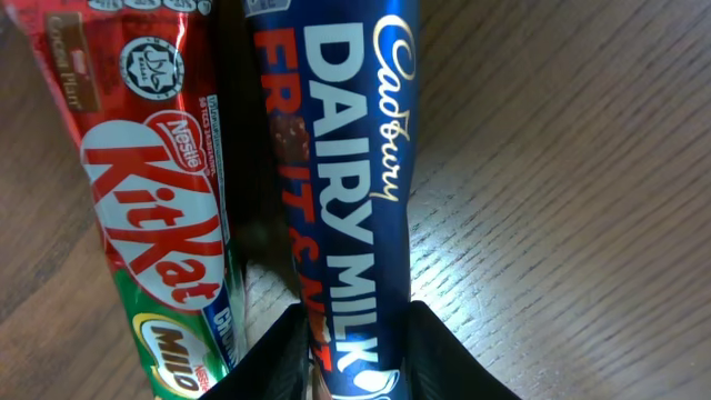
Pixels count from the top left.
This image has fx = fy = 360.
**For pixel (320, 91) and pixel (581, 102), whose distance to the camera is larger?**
pixel (581, 102)

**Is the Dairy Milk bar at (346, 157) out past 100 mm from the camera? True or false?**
false

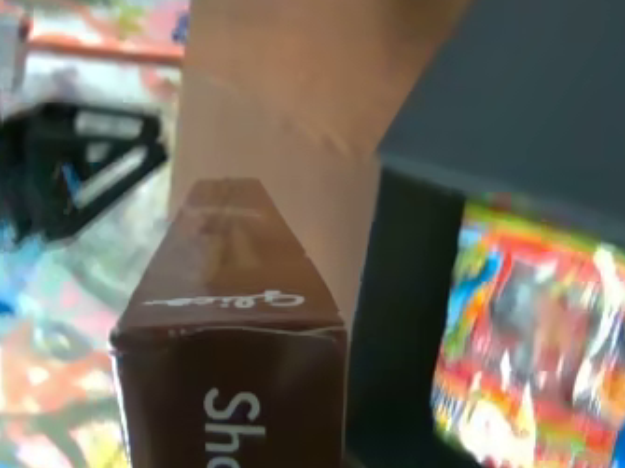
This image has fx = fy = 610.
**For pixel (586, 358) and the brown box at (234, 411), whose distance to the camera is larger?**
pixel (586, 358)

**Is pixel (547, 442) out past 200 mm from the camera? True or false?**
true

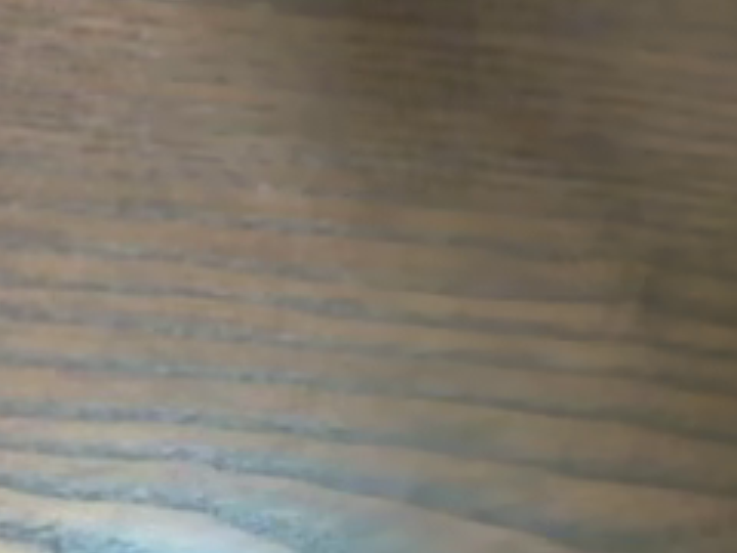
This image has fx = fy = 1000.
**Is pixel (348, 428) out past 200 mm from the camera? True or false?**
true

